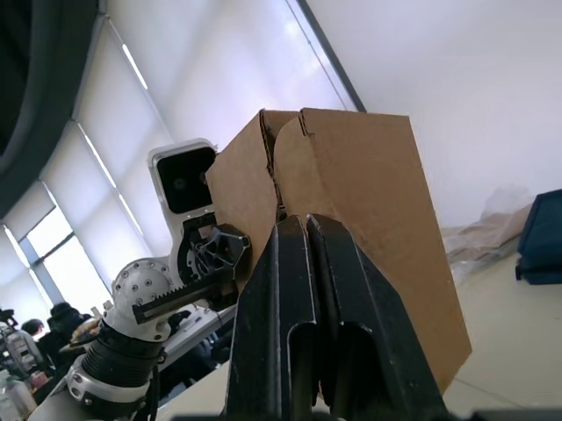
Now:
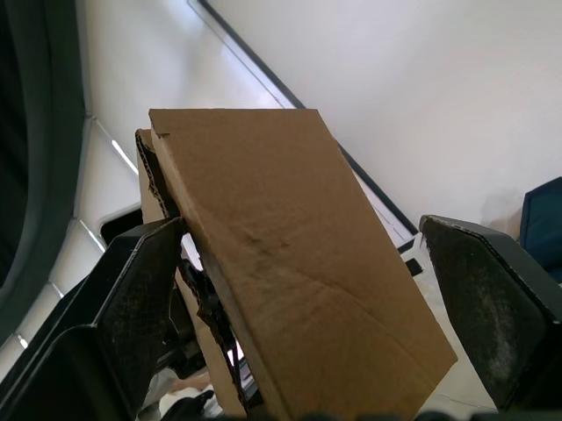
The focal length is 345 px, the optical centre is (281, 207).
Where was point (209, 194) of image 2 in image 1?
moved
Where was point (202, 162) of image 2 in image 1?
moved
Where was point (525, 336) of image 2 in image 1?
on the gripper
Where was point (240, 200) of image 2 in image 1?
moved
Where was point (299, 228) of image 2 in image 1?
moved
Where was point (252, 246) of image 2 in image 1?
moved
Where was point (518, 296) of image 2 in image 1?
on the gripper
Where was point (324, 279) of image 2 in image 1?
moved
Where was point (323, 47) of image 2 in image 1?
out of view
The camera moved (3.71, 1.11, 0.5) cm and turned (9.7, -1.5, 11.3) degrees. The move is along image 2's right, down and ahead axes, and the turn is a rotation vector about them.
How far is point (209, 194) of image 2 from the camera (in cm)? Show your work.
Match in image 1: it moved, so can't triangulate
Estimated depth ~ 9.5 cm
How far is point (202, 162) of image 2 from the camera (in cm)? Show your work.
Match in image 1: it moved, so can't triangulate
Estimated depth ~ 9.9 cm
